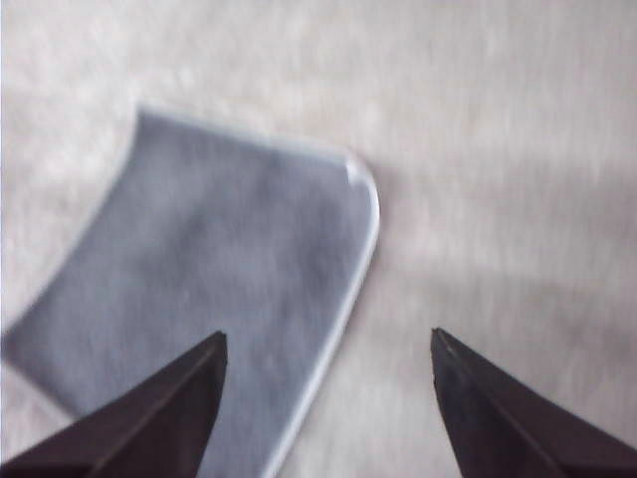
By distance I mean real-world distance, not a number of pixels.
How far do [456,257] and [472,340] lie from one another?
4.4cm

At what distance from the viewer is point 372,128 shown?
297mm

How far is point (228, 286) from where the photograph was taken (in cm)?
29.1

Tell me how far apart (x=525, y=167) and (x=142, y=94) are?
33.8cm

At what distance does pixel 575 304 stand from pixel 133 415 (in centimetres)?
19.9

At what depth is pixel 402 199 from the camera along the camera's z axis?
268 millimetres

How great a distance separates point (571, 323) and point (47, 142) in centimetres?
47.5

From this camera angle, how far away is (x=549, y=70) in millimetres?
264

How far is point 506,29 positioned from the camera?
0.287 meters

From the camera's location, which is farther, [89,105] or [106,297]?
[89,105]

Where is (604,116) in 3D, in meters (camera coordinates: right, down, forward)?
(0.148, -0.065, 0.241)

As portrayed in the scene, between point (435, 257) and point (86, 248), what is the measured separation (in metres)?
0.274

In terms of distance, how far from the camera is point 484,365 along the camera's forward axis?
0.102 metres

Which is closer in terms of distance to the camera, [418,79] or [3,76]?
[418,79]

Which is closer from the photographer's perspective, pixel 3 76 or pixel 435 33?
pixel 435 33

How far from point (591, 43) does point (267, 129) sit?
8.40 inches

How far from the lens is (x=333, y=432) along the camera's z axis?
23.0 centimetres

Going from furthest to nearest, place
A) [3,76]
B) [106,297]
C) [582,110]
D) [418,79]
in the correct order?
[3,76], [106,297], [418,79], [582,110]

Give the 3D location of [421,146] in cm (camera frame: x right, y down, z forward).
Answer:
(5.8, -5.6, 27.7)

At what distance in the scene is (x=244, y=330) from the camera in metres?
0.274

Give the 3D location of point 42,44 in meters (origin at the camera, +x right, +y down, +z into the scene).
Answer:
(-0.341, -0.231, 0.539)

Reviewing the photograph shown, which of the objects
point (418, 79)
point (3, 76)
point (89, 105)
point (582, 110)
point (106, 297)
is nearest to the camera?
point (582, 110)

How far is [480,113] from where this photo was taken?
27.0 centimetres
